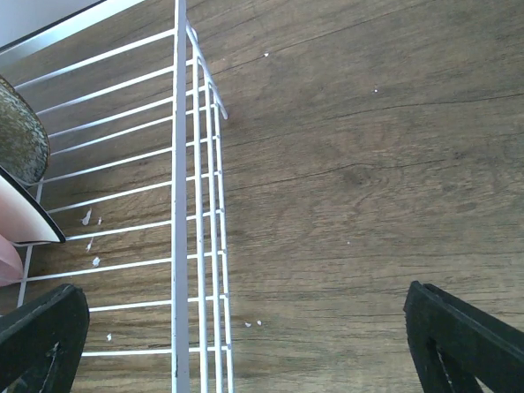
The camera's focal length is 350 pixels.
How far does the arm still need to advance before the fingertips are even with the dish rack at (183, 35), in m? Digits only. 0.139
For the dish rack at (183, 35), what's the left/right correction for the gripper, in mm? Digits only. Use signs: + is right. -35
